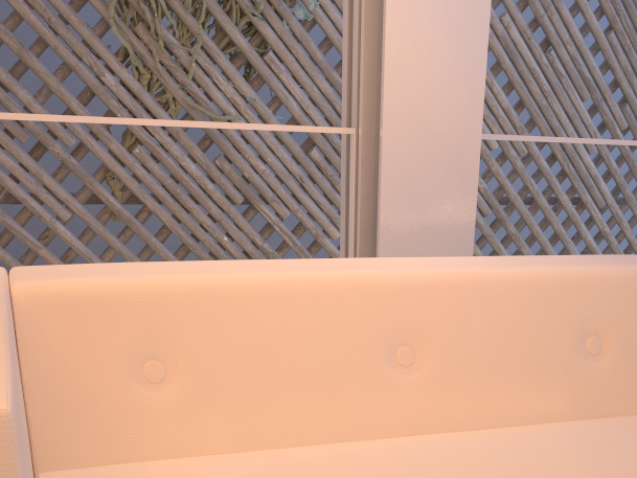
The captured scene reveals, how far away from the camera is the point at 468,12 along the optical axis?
1.26 meters

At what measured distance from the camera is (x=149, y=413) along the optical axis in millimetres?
762

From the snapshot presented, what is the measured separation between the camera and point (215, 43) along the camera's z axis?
282cm

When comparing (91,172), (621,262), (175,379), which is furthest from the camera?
(91,172)

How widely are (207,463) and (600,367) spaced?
1.47 ft

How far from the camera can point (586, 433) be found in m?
0.81

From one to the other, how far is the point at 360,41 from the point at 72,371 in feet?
2.39

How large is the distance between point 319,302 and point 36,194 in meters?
1.92

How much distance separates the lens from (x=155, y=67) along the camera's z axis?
270 centimetres

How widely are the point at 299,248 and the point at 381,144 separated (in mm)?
1687

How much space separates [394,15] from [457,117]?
0.15 m

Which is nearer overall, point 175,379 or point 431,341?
point 175,379

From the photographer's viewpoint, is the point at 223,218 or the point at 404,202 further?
the point at 223,218

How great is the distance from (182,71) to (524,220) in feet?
4.33

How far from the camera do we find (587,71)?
3.33 meters

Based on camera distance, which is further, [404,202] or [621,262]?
[404,202]

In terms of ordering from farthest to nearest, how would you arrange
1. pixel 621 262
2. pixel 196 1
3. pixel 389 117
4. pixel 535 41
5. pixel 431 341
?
pixel 535 41
pixel 196 1
pixel 389 117
pixel 621 262
pixel 431 341

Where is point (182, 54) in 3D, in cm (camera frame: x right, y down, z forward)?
(-37, -48, 272)

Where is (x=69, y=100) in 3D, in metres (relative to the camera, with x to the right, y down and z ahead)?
(-0.66, -0.34, 2.61)

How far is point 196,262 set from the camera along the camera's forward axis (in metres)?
0.90

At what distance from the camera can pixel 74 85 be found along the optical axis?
4011mm

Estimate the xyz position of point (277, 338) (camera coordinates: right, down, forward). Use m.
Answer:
(-0.04, 0.09, 0.81)

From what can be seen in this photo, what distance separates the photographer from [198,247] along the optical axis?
2.78m
